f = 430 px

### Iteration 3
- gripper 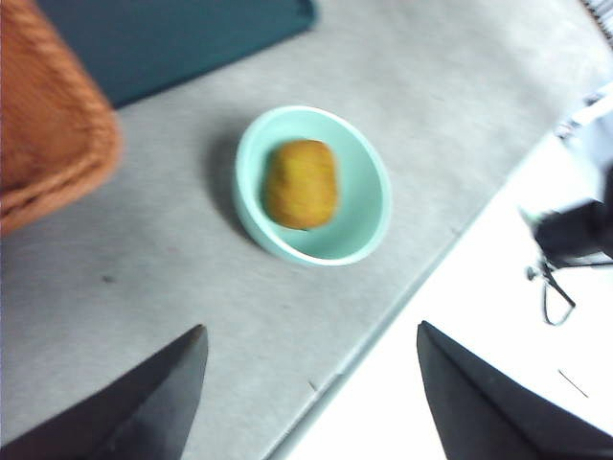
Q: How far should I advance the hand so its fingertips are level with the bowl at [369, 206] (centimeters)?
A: 21.6 centimeters
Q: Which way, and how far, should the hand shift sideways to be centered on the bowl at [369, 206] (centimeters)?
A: right 4.2 centimeters
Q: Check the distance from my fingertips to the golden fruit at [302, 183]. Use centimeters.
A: 20.4 centimeters

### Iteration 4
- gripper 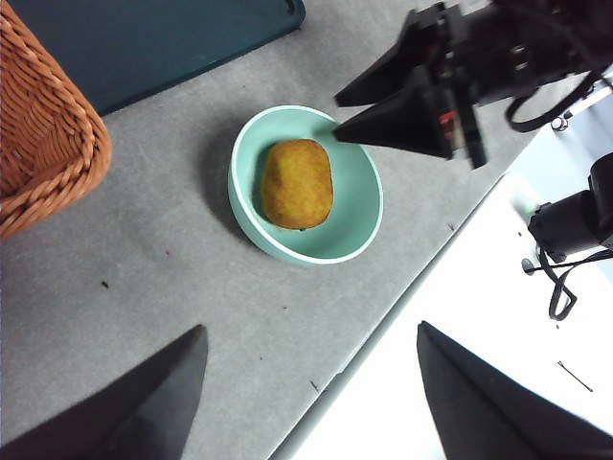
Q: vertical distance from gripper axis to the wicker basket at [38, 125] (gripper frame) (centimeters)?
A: up 3.9 centimeters

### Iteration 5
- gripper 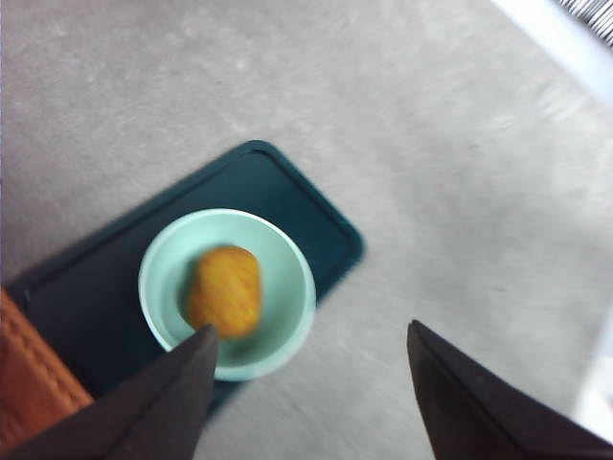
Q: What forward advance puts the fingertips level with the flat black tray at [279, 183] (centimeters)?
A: 31.9 centimeters
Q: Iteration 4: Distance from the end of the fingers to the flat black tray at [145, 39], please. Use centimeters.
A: 30.7 centimeters

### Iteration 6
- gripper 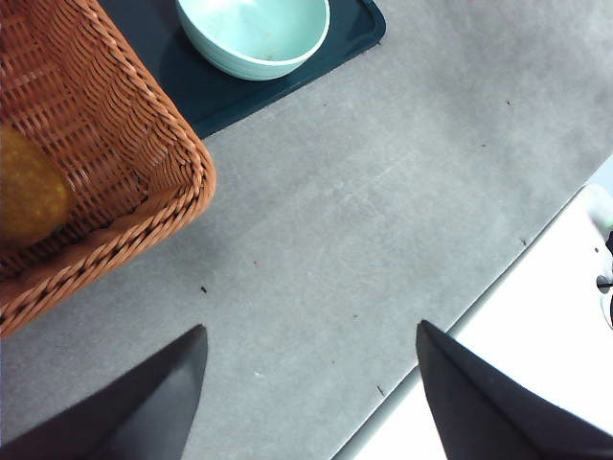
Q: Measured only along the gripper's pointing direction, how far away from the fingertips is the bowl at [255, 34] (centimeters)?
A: 31.5 centimeters
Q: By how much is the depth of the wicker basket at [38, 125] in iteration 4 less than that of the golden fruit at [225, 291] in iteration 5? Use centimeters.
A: 7.0 centimeters
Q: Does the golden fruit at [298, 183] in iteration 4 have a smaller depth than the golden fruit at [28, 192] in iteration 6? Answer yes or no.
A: no
